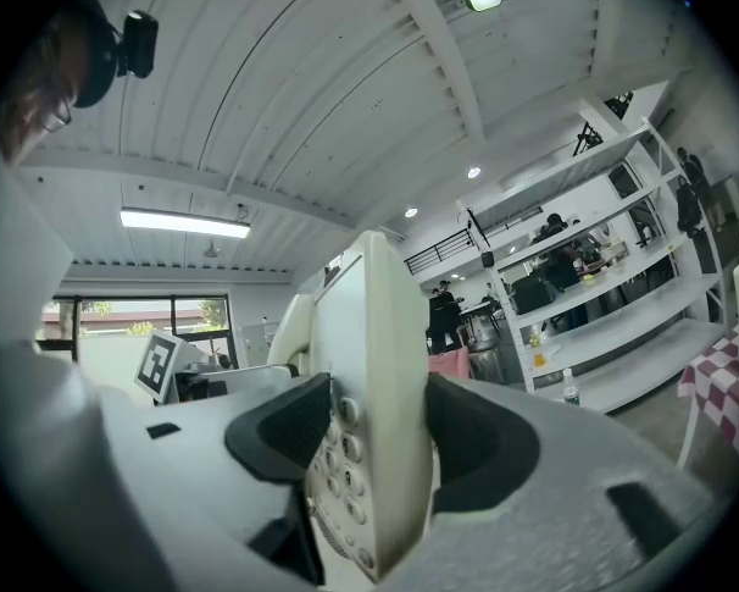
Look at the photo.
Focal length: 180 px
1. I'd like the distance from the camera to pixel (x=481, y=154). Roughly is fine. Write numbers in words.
One hundred forty-seven centimetres
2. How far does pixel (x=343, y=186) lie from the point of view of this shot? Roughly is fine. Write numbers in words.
One hundred eighty-eight centimetres
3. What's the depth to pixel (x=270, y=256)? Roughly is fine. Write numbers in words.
Two hundred eighty-two centimetres
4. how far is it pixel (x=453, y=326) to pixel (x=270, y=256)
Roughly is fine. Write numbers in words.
Three hundred centimetres
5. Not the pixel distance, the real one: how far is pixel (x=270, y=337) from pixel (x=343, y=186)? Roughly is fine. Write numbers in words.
Two hundred thirty-six centimetres
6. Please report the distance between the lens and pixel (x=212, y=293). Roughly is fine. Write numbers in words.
Two hundred sixty-one centimetres
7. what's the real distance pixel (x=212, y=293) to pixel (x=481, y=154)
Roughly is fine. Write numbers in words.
Four hundred thirty-two centimetres
